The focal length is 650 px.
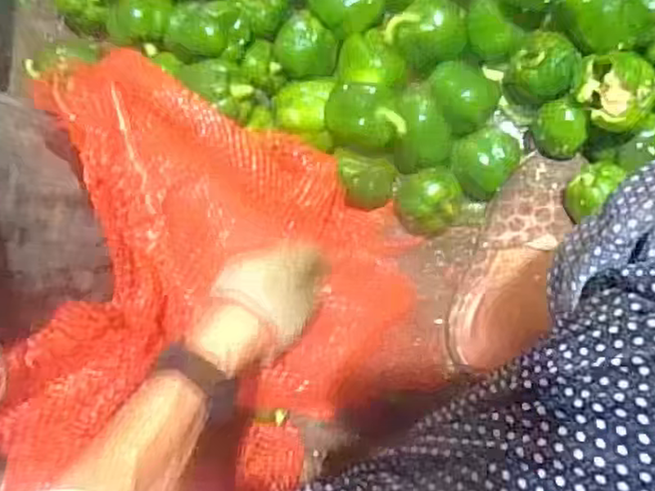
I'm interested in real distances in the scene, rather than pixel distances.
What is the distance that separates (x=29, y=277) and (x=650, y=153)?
50.5 centimetres

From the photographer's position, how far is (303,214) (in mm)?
589

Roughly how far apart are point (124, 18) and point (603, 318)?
56.5cm

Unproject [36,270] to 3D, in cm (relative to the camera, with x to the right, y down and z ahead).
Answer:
(-20.1, 1.5, 50.3)

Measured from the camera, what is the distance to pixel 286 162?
23.42 inches

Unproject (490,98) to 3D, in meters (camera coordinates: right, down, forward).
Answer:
(0.163, -0.146, 0.622)

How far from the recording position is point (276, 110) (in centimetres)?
64.7

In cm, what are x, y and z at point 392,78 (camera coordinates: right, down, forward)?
(6.3, -15.7, 60.0)

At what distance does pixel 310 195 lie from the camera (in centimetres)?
58.8

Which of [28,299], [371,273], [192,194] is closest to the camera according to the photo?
[28,299]

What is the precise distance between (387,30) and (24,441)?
454mm

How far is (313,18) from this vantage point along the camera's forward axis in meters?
0.633

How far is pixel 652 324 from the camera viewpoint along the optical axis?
0.809ft

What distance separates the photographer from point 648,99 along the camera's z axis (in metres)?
0.529

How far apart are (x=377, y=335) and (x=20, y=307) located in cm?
28.4

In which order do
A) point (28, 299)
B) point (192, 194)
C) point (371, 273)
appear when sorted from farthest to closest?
point (371, 273) → point (192, 194) → point (28, 299)

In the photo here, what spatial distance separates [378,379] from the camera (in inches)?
23.98

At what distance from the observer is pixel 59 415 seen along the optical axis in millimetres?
541

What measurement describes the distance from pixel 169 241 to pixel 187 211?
0.097ft

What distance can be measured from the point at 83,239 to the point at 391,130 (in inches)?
10.46

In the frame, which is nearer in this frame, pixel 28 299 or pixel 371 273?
pixel 28 299
